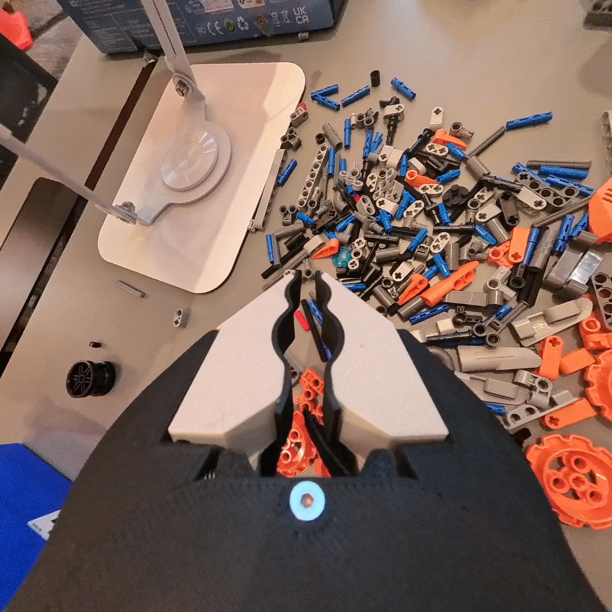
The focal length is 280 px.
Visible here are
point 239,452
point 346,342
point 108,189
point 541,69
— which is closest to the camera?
point 239,452

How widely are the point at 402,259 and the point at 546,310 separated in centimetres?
8.2

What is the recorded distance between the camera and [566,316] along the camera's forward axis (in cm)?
14.7

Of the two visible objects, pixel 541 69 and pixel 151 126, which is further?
pixel 151 126

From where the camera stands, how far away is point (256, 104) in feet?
0.85

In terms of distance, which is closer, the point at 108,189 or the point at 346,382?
the point at 346,382

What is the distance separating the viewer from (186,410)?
0.228 ft

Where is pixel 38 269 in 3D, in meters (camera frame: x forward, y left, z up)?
(0.317, 0.296, 0.041)

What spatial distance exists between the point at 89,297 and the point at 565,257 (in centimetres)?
37.9

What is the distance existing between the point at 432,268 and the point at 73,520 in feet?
0.61

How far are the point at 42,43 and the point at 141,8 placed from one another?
295.6 centimetres

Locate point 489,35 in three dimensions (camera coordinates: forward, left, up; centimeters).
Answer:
(20.4, -13.4, 19.8)

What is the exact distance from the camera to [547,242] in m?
0.16

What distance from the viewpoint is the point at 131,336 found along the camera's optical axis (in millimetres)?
253

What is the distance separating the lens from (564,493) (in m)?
0.14

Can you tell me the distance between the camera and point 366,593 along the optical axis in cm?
4.0

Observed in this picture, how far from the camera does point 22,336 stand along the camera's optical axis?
11.81 inches
